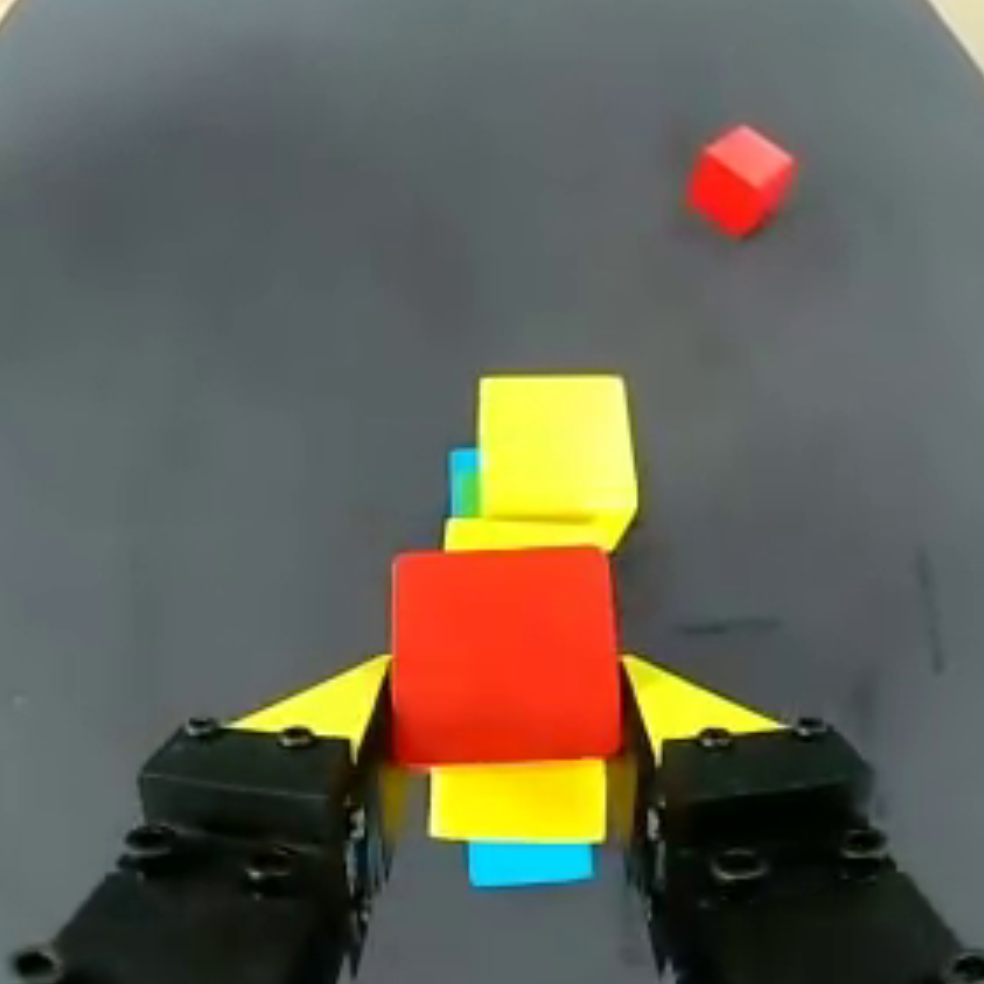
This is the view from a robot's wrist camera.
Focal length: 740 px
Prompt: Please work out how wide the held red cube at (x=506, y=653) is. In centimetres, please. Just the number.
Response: 3.3

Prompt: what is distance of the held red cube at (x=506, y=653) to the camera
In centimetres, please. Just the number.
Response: 10.2

